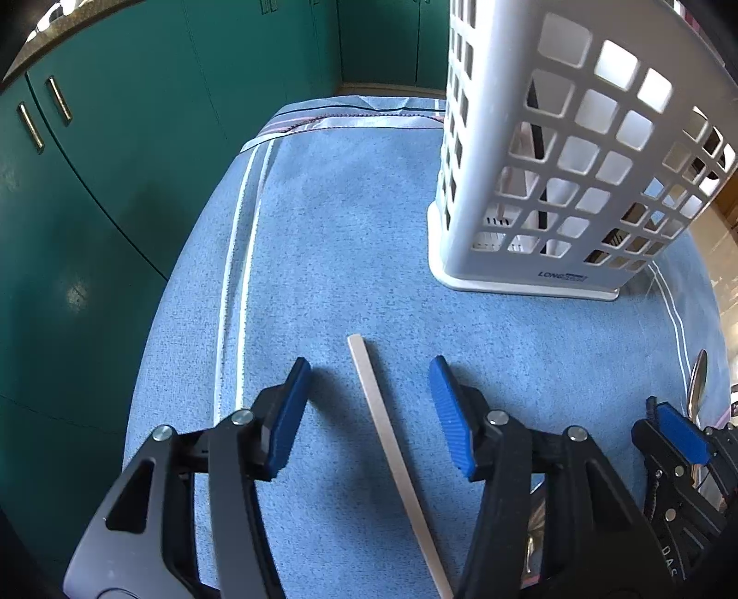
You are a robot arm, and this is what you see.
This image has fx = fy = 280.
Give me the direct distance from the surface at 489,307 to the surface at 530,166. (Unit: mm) 82 millimetres
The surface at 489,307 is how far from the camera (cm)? 13.9 centimetres
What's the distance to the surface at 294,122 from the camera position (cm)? 22.7 centimetres
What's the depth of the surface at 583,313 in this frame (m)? 0.134 metres
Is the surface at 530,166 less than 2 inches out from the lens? nope
